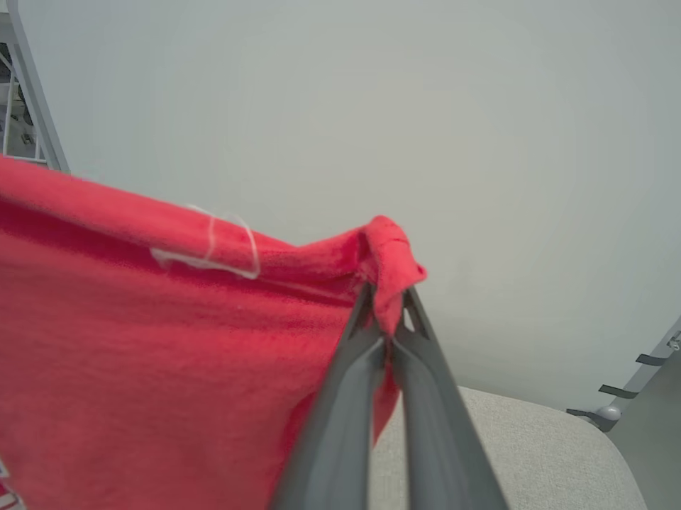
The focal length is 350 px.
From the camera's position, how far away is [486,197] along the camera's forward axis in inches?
15.89

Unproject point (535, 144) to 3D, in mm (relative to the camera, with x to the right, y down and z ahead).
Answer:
(210, -120, 355)

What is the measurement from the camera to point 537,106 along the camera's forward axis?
338mm

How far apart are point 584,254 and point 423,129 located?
24.8cm

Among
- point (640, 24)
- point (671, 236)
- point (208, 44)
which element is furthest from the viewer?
point (208, 44)

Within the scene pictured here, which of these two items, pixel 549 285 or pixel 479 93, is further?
pixel 549 285

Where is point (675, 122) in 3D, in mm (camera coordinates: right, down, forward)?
(326, -130, 299)

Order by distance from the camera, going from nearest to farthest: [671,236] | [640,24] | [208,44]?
[640,24]
[671,236]
[208,44]

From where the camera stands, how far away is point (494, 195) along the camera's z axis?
1.308 feet

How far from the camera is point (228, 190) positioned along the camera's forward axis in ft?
1.746

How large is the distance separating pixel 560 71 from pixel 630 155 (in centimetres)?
11.4

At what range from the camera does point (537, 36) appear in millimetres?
311

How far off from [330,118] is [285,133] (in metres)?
0.069

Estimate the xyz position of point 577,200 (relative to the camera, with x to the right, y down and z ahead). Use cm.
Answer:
(26.7, -6.1, 36.7)

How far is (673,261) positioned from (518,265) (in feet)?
0.564

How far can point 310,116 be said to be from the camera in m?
0.436

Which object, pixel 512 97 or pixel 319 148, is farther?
pixel 319 148

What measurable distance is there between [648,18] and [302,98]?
1.177 feet

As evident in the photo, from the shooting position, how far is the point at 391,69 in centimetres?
37.6

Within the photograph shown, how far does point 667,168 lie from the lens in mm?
318

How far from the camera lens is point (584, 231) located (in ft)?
1.250

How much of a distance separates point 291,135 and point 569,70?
32.2 cm

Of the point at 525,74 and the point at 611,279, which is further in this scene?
the point at 611,279
